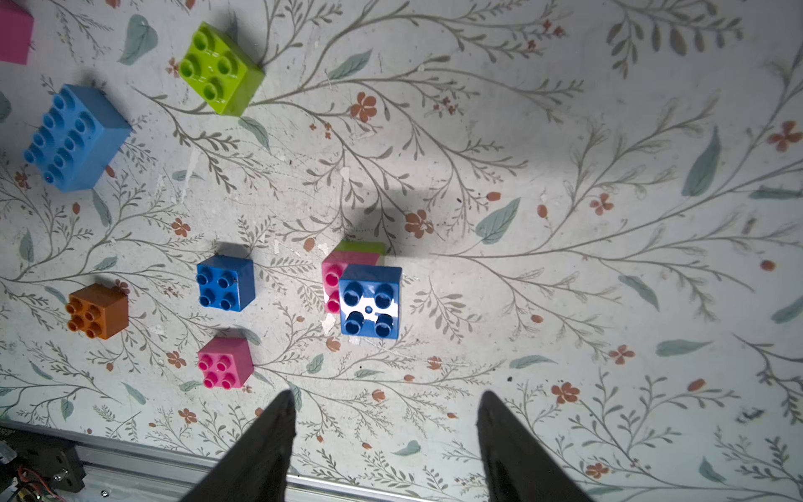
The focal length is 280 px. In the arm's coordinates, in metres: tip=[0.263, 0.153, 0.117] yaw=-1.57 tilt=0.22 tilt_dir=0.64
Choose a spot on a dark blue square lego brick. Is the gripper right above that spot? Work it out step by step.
Dark blue square lego brick: pixel (369, 291)
Going straight down, the gripper lands at: (412, 275)
Error right in the picture ~ -0.018 m
Error up in the picture ~ 0.014 m (as if seen from straight overhead; perspective puts the point's pixel below the landing spot)
Picture right, in the arm's axes = (cos(yaw), sin(yaw)) = (cos(-1.57), sin(-1.57)) = (0.001, -1.000)
Picture up, in the arm's axes = (-sin(yaw), cos(yaw)) = (1.000, 0.001)
Move = error right * picture right + error up * picture up = -0.018 * (0.001, -1.000) + 0.014 * (1.000, 0.001) = (0.014, 0.018) m
Target = tip + move = (0.263, 0.153) + (0.014, 0.018) = (0.277, 0.171) m
Length of the move = sqrt(0.014**2 + 0.018**2) = 0.023 m
Lined up (within 0.02 m)? 0.023 >= 0.02, so no
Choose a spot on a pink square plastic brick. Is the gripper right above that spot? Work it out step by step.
Pink square plastic brick: pixel (224, 356)
Going straight down, the gripper lands at: (412, 275)
Error right in the picture ~ -0.145 m
Error up in the picture ~ -0.067 m
Picture right, in the arm's axes = (cos(yaw), sin(yaw)) = (cos(-1.57), sin(-1.57)) = (0.001, -1.000)
Picture up, in the arm's axes = (-sin(yaw), cos(yaw)) = (1.000, 0.001)
Move = error right * picture right + error up * picture up = -0.145 * (0.001, -1.000) + (-0.067) * (1.000, 0.001) = (-0.067, 0.145) m
Target = tip + move = (0.263, 0.153) + (-0.067, 0.145) = (0.196, 0.298) m
Length of the move = sqrt((-0.067)**2 + 0.145**2) = 0.160 m
Lined up (within 0.02 m)? 0.160 >= 0.02, so no
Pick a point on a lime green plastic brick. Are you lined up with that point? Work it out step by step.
Lime green plastic brick: pixel (218, 70)
Going straight down, the gripper lands at: (412, 275)
Error right in the picture ~ -0.108 m
Error up in the picture ~ 0.118 m
Picture right, in the arm's axes = (cos(yaw), sin(yaw)) = (cos(-1.57), sin(-1.57)) = (0.001, -1.000)
Picture up, in the arm's axes = (-sin(yaw), cos(yaw)) = (1.000, 0.001)
Move = error right * picture right + error up * picture up = -0.108 * (0.001, -1.000) + 0.118 * (1.000, 0.001) = (0.118, 0.108) m
Target = tip + move = (0.263, 0.153) + (0.118, 0.108) = (0.381, 0.261) m
Length of the move = sqrt(0.118**2 + 0.108**2) = 0.160 m
Lined up (within 0.02 m)? 0.160 >= 0.02, so no
